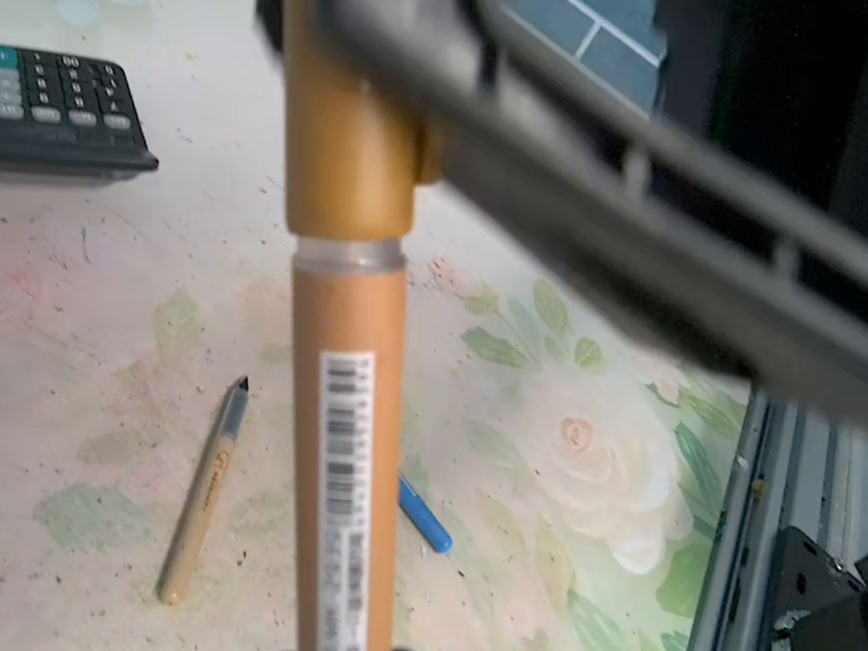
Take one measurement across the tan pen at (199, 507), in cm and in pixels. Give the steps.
Physical size ≈ 11.7 cm
Endpoints: (167, 604), (243, 377)
Apparent size = √((243 − 167)² + (604 − 377)²) = 239 px
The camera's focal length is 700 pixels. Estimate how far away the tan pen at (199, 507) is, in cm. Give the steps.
Depth = focal length × physical size / apparent size = 700 × 11.7 / 239 = 34.3 cm
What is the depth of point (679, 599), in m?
0.429
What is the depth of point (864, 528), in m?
0.535
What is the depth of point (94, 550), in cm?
31.9
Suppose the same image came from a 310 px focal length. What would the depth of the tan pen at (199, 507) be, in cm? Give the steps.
Depth = focal length × physical size / apparent size = 310 × 11.7 / 239 = 15.2 cm
